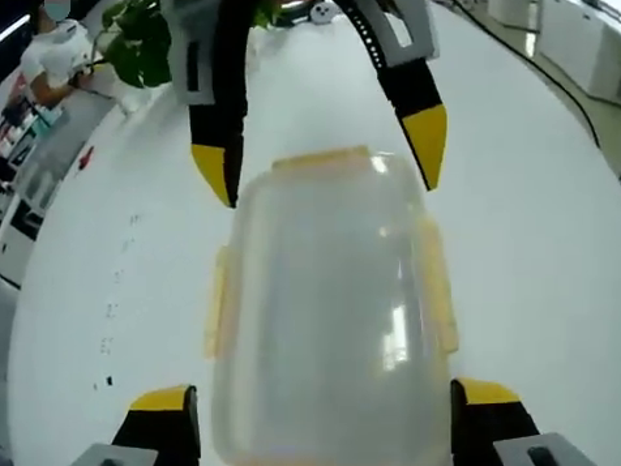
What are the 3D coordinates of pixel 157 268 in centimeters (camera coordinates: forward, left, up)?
(25.9, 16.2, -3.4)

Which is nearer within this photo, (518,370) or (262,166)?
(518,370)

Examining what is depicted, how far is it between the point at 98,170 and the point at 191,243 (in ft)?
1.491

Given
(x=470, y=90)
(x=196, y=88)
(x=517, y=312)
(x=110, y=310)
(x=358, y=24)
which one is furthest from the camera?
(x=470, y=90)

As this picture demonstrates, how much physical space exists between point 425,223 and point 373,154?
8.9 cm

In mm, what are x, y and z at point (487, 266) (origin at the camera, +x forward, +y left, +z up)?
(170, -128, -22)

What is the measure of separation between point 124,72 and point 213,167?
42.0 cm

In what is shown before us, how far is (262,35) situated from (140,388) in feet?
2.549

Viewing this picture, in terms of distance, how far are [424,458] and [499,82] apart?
1.394ft

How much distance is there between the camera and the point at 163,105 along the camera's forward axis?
0.523 m

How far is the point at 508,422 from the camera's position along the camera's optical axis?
0.053 meters

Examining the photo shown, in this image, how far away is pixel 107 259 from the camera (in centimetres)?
30.0

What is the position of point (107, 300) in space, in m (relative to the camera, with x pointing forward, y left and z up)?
(0.261, 0.247, -0.075)

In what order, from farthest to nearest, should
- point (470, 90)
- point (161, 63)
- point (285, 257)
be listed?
1. point (161, 63)
2. point (470, 90)
3. point (285, 257)

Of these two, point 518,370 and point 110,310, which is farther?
point 110,310

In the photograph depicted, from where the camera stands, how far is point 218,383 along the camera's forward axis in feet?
0.590

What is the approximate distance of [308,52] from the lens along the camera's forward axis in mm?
434

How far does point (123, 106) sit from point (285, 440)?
32.24 inches

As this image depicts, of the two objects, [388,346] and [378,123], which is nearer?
[388,346]

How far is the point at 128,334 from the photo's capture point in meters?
0.227

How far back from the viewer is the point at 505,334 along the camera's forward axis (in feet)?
0.468

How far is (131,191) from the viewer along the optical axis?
0.362 metres

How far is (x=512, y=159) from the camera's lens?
8.22 inches
